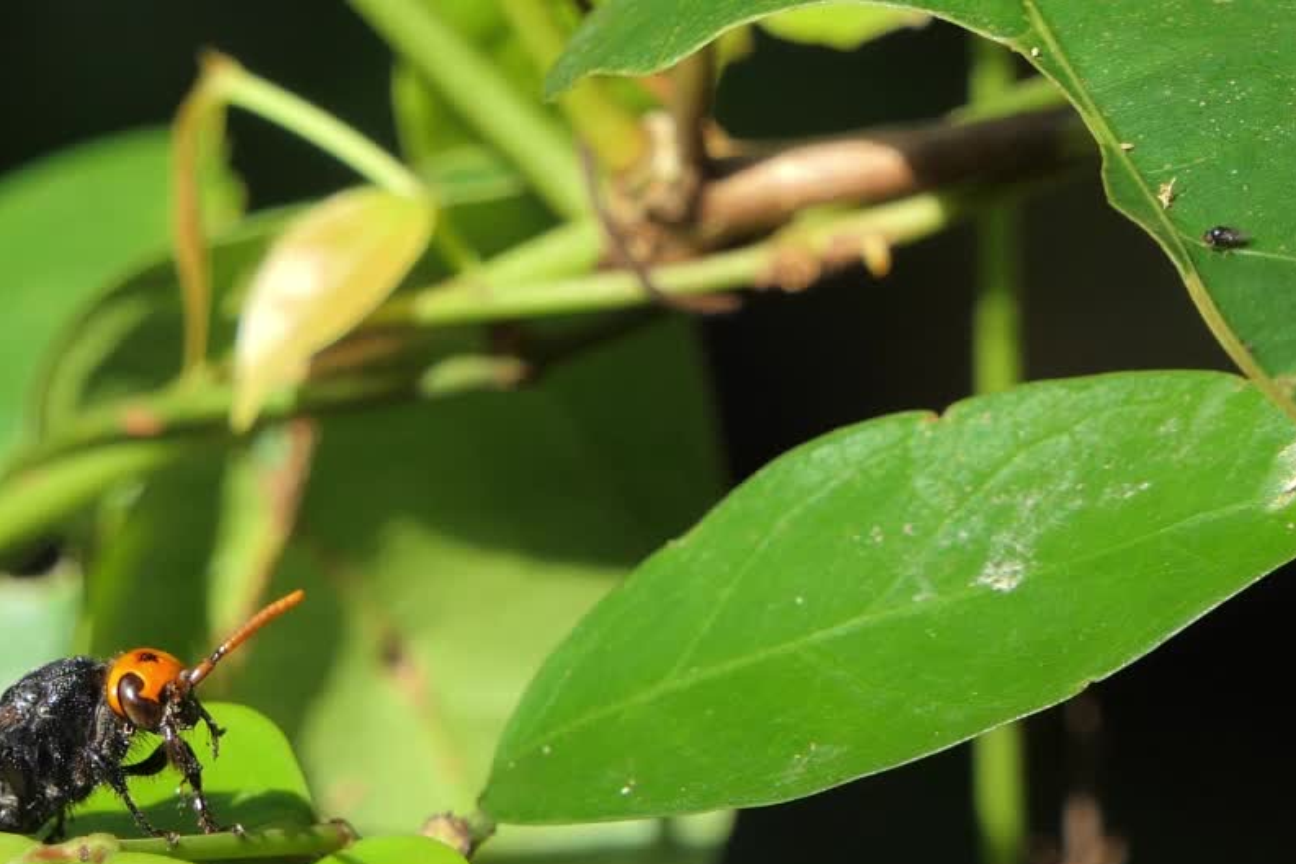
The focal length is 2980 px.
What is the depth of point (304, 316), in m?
0.173
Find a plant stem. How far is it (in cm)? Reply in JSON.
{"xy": [1010, 742], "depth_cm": 19.5}
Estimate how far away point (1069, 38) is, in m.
0.137
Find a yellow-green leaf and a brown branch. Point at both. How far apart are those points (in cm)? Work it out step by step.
Yellow-green leaf: pixel (324, 285), depth ≈ 17.4 cm
Brown branch: pixel (880, 170), depth ≈ 17.4 cm
Offset across the image ≈ 3.3 cm
Depth offset = 17.4 − 17.4 = 0.0 cm
Total distance = √(offset across the image² + depth offset²) = √(3.3² + 0.0²) = 3.3 cm
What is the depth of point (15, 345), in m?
0.240
